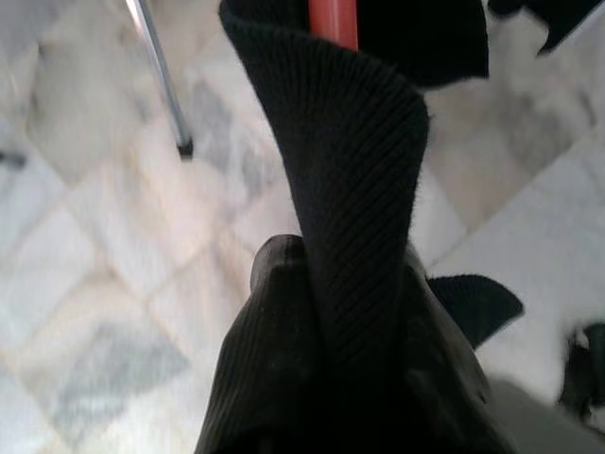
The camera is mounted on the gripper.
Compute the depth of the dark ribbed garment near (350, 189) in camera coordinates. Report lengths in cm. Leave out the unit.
5.6
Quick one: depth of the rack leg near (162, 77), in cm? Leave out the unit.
61.7
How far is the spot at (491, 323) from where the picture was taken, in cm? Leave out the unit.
11.7
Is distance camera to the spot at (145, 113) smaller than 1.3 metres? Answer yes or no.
yes
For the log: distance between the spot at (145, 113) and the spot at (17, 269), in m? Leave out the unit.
0.388
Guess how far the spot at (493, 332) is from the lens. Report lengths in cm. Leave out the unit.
11.9
